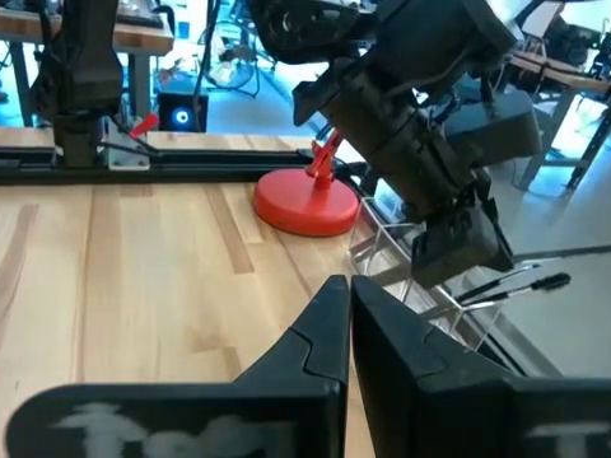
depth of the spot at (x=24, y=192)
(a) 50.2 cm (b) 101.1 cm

a

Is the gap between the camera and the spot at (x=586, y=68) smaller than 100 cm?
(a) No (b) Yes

a

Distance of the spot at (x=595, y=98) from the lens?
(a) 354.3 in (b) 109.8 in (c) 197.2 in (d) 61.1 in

b

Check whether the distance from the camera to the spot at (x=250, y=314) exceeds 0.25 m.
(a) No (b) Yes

b

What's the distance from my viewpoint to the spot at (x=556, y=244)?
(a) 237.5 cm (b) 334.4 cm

a

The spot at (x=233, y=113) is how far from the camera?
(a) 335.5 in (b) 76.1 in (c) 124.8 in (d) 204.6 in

c

